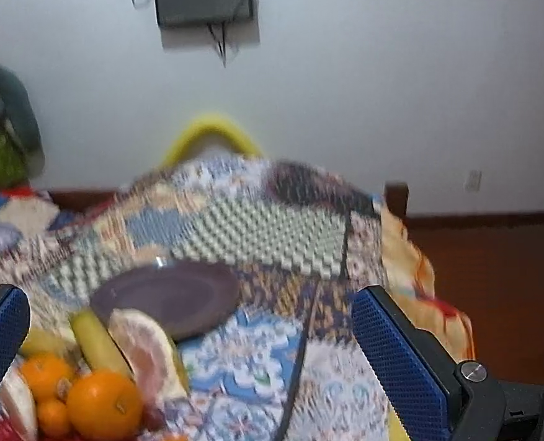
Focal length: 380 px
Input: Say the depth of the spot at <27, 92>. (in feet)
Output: Roughly 5.0 ft from the viewpoint.
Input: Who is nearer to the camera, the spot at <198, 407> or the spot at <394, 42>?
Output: The spot at <198, 407>.
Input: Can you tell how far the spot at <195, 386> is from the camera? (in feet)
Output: Its depth is about 1.1 ft.
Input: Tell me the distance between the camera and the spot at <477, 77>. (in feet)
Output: Looks like 4.8 ft.
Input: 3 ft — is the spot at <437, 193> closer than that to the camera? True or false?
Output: false
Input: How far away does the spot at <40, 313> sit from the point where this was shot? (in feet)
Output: The camera is 1.4 ft from the spot at <40, 313>.
